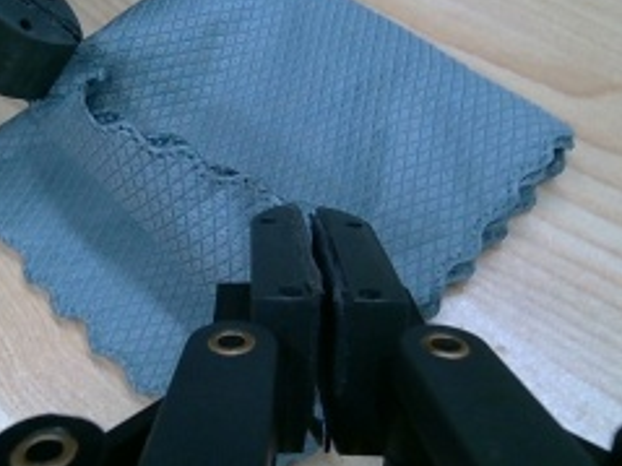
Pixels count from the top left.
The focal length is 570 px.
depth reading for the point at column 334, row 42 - 16cm
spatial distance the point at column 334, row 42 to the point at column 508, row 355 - 10cm
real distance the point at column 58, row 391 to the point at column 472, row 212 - 10cm
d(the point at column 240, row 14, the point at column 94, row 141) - 7cm
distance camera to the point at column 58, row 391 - 12cm
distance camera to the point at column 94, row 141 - 12cm
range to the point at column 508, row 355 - 13cm
